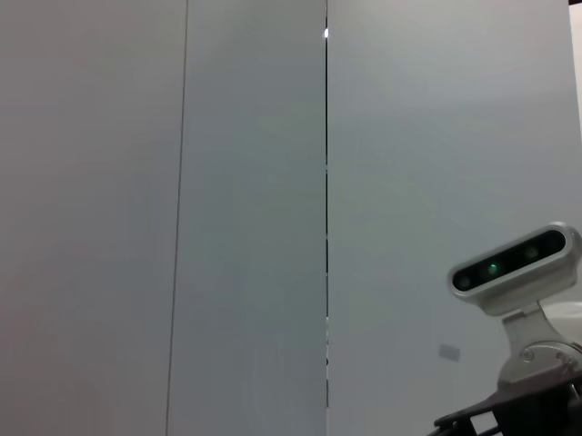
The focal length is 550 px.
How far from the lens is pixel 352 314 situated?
0.914 meters

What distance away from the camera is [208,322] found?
2.084 ft

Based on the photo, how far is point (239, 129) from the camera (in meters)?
0.730

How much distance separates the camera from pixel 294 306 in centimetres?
82.6

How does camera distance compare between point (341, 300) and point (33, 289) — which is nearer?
point (33, 289)

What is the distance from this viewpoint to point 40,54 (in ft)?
1.547

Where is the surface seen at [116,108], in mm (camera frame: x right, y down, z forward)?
(-163, -109, 539)

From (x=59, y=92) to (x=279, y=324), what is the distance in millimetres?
437

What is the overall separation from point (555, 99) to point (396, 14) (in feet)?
0.965

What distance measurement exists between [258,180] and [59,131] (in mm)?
324

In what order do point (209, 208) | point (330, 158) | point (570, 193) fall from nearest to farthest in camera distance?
1. point (209, 208)
2. point (570, 193)
3. point (330, 158)

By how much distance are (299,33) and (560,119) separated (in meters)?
0.419

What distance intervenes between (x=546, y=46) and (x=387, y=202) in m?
0.327

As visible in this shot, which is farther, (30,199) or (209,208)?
(209,208)

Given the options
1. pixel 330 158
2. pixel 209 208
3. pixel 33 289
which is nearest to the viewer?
pixel 33 289

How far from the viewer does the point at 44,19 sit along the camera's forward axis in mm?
478

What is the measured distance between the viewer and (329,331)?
92.7cm

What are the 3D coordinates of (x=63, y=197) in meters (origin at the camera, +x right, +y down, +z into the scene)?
(-0.187, -0.019, 0.472)

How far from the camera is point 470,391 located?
811mm

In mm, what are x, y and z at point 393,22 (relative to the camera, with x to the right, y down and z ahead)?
(183, -336, 943)

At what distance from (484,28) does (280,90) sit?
1.101 ft

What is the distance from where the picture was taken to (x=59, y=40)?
1.606 feet

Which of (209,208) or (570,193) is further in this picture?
(570,193)
